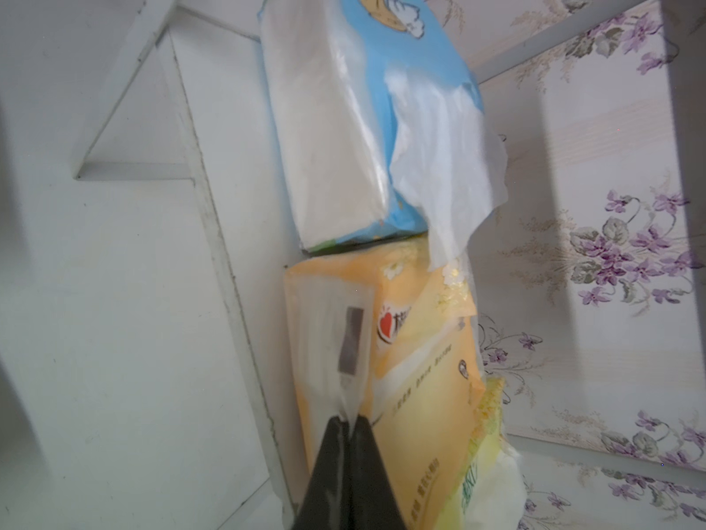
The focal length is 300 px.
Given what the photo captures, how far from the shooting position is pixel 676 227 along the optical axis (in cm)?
29.4

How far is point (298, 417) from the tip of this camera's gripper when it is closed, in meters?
0.034

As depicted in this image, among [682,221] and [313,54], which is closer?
[313,54]

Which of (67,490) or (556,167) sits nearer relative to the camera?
(67,490)

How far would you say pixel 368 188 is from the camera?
102mm

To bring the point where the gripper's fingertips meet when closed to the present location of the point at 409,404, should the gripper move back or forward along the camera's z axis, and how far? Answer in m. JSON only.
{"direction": "forward", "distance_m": 0.025}

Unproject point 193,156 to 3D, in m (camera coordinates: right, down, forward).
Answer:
(-0.058, -0.037, 0.105)

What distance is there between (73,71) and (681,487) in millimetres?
680

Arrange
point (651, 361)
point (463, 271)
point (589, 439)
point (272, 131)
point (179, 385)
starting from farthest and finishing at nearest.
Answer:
point (589, 439) > point (651, 361) > point (179, 385) > point (463, 271) > point (272, 131)

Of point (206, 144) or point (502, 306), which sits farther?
point (502, 306)

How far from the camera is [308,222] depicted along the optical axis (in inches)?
4.81

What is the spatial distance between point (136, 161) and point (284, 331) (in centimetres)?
20.3

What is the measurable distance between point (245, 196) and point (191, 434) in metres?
0.215

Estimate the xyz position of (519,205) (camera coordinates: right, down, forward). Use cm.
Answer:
(19.7, -6.6, 36.1)

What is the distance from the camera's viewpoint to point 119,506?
19.6cm

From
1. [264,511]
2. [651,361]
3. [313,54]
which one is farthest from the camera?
[651,361]

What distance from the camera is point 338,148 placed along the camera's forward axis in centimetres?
10.5

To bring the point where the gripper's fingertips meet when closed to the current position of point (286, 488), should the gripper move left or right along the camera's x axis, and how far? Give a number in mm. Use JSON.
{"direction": "left", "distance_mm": 23}

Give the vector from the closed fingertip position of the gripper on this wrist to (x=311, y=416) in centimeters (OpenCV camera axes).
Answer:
(-1.4, 0.5, 2.1)

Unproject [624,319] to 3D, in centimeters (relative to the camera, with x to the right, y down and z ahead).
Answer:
(29.4, 5.5, 33.3)

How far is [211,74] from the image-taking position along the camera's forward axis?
0.108 m

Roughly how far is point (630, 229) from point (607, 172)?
58mm

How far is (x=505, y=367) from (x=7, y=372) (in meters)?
0.486

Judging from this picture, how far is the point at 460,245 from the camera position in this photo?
0.124m

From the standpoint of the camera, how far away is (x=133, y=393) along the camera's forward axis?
0.209 meters

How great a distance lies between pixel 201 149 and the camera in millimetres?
103

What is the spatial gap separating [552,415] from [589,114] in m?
0.339
